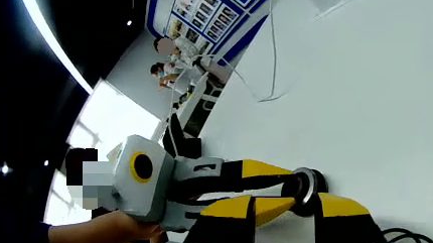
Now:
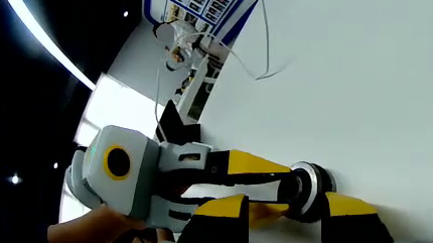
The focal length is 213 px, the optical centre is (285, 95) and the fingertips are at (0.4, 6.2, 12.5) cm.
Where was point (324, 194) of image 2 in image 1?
[318, 194]
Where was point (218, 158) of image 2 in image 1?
[231, 167]
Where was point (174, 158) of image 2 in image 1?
[189, 169]
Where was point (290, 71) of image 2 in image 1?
[293, 92]
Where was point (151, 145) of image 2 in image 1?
[168, 157]
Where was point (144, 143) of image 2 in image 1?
[163, 153]
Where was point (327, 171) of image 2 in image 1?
[323, 175]
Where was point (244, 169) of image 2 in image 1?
[256, 173]
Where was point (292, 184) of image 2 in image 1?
[294, 184]
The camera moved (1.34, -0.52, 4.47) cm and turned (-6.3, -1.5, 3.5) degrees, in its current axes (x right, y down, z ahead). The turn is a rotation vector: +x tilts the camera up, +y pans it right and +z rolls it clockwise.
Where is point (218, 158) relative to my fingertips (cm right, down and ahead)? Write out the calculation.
Match in image 1: (231, 167)
Lens distortion: too large to triangulate
Depth by eye ~ 15.3 cm
Right of the camera ~ -5.1 cm
Down from the camera ~ 4.9 cm
From the fingertips = (right, down, depth) - fingertips = (-5.1, 4.9, 15.3) - (0.4, 6.2, 12.5) = (-5.5, -1.3, 2.8) cm
Would closing now pinch that exact spot? no
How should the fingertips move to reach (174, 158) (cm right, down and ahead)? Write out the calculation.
Match in image 1: (189, 169)
Lens distortion: too large to triangulate
Depth by eye ~ 16.2 cm
Right of the camera ~ -9.6 cm
Down from the camera ~ 5.5 cm
From the fingertips = (right, down, depth) - fingertips = (-9.6, 5.5, 16.2) - (0.4, 6.2, 12.5) = (-10.0, -0.7, 3.7) cm
Would closing now pinch that exact spot? no
